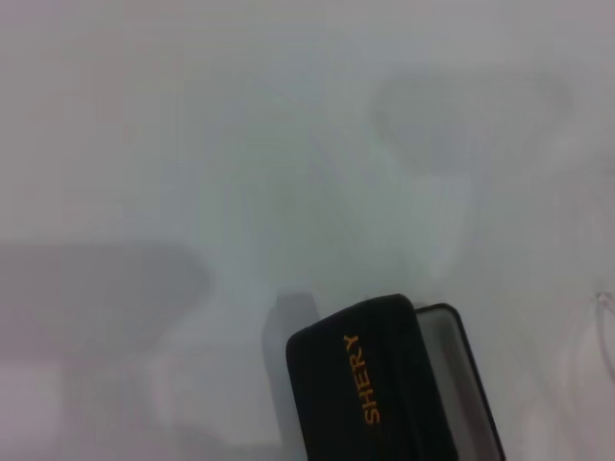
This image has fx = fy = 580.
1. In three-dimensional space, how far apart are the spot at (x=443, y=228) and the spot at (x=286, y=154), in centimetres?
My estimate is 8.7 centimetres.
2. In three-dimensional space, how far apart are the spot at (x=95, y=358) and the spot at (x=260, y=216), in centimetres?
My estimate is 9.8 centimetres.
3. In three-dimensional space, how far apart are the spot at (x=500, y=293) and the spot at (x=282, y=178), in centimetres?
My estimate is 12.1 centimetres.
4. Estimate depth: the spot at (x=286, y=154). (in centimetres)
29.7 centimetres.
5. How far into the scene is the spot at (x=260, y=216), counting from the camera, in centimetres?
Depth: 28.6 centimetres.
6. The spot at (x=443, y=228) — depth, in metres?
Depth: 0.293 metres.
